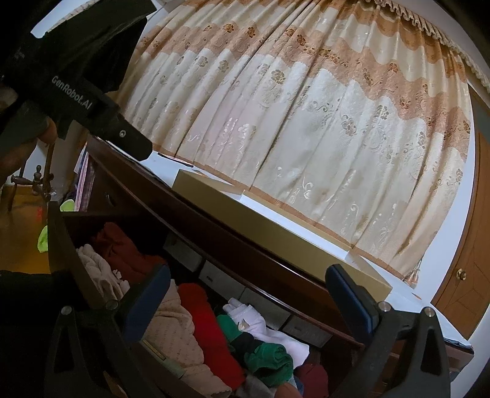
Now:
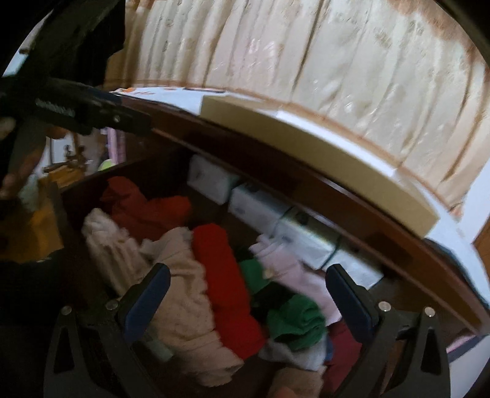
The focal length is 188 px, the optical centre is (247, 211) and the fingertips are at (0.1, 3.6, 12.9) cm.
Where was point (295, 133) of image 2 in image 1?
[255, 218]
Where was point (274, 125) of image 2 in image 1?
[237, 208]
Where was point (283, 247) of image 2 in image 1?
[251, 310]
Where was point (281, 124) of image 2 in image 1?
[244, 208]
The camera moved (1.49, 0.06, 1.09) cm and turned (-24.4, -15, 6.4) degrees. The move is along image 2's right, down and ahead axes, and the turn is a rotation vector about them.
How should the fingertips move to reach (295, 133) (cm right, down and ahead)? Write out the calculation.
Match in image 1: (255, 218)
Lens distortion: too large to triangulate
Depth by eye ~ 15.4 cm
Right of the camera ~ 4.3 cm
Down from the camera ~ -7.0 cm
From the fingertips = (right, down, depth) - fingertips = (4.3, -7.0, 15.4) - (0.1, 3.6, 12.9) = (4.2, -10.6, 2.5) cm
Between the fingers? no
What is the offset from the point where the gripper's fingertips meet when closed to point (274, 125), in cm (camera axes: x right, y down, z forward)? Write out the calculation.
Match in image 1: (237, 208)
Lens distortion: too large to triangulate
Depth by eye ~ 16.2 cm
Right of the camera ~ 2.5 cm
Down from the camera ~ -8.0 cm
From the fingertips = (right, down, depth) - fingertips = (2.5, -8.0, 16.2) - (0.1, 3.6, 12.9) = (2.4, -11.6, 3.3) cm
Between the fingers? no
